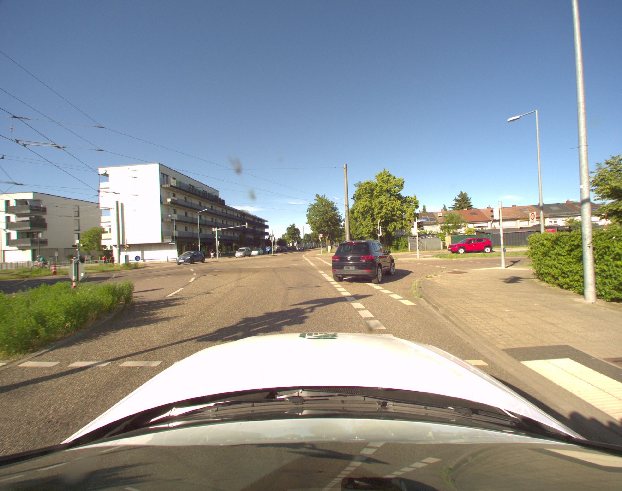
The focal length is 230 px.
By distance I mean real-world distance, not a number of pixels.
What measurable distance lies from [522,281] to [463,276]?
72.3 inches

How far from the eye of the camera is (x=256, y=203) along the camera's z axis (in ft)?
92.3

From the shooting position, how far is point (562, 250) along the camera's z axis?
580cm

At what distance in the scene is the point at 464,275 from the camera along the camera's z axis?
29.4 feet

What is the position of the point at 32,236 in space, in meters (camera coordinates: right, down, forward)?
(-53.62, -1.41, 44.11)

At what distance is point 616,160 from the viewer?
1314 centimetres

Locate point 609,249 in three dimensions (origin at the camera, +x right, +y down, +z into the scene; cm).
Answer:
(570, 11, 451)

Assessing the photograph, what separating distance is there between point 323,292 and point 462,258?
15724mm

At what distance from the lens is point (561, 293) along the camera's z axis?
17.8 feet

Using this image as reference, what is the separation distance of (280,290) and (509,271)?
9889 millimetres

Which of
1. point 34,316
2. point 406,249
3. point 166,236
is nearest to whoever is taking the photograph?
point 34,316

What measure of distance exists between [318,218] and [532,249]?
4312 cm

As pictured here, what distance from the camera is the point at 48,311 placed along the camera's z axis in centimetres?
410

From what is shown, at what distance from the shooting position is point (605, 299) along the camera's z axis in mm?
4888

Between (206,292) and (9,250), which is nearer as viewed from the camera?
(206,292)

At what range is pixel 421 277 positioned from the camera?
9346 mm

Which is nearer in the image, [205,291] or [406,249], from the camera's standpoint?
[205,291]

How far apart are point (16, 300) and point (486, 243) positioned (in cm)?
3055

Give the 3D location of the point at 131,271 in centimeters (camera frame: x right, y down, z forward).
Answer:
(-1522, 226, 1925)

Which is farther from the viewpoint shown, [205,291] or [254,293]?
[205,291]

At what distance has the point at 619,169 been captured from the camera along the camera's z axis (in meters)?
13.4

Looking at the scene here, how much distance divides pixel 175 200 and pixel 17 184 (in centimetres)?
2811

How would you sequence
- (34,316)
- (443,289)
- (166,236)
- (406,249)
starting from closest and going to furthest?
(34,316), (443,289), (406,249), (166,236)
